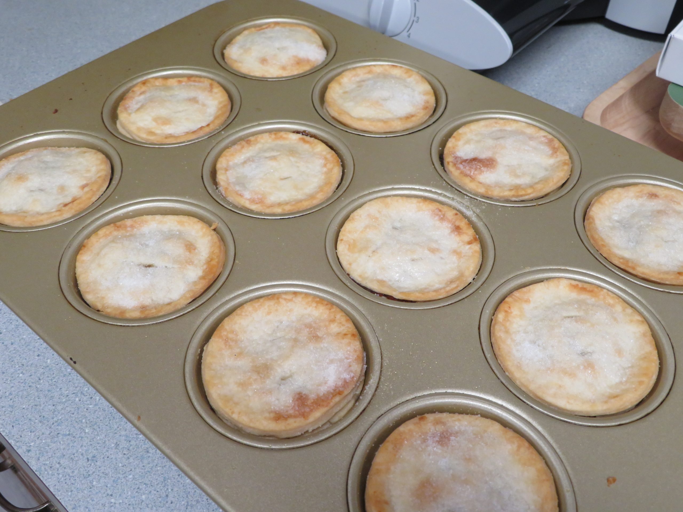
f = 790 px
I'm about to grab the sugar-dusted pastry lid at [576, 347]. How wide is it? 6.6 cm
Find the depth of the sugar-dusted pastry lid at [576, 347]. 30.3 cm
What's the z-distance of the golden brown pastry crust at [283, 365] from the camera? 29.8 cm
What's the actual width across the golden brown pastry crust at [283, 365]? 6.1 cm
